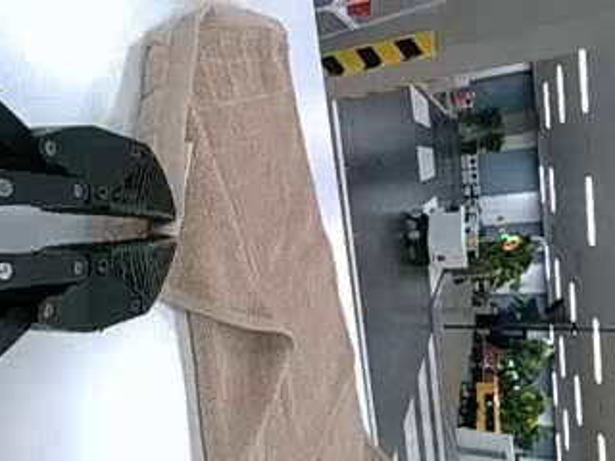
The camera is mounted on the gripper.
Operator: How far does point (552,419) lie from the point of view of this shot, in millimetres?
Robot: 11696 millimetres
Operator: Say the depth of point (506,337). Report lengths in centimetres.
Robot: 1207.1 centimetres
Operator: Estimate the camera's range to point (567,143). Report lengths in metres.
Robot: 8.826 metres
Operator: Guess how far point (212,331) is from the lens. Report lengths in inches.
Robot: 11.4 inches
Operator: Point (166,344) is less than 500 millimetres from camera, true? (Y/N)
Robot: Y
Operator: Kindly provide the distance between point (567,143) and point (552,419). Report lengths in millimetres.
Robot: 7985 millimetres
